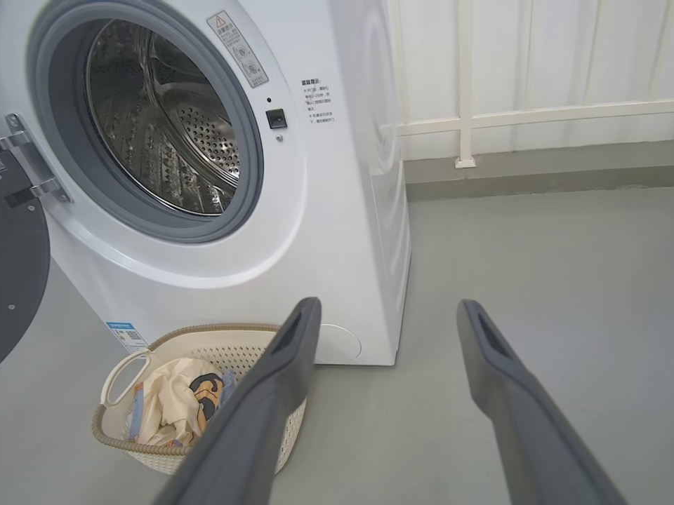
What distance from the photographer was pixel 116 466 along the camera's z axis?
592mm

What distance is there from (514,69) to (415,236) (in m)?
0.61

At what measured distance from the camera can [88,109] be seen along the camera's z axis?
21.23 inches

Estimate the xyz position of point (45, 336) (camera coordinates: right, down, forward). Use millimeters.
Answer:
(-747, 216, 964)

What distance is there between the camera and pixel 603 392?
491 millimetres

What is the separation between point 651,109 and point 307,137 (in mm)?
1140

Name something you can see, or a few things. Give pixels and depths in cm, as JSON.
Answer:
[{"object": "basket", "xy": [210, 327], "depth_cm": 63.9}]

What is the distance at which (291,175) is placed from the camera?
0.46 m

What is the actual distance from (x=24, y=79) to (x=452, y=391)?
74.2cm

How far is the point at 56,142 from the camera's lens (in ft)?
1.70

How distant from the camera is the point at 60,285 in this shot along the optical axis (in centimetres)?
118.2

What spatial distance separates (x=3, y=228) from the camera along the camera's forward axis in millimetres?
503

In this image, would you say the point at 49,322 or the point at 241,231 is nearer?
the point at 241,231

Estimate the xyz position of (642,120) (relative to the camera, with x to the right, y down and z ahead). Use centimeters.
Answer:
(101.9, -44.3, 104.5)

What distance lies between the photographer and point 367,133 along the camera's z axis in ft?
1.49

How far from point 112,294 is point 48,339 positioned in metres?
0.46

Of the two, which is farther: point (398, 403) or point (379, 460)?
point (398, 403)

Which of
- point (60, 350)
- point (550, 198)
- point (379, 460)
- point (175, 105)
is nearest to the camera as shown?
point (379, 460)
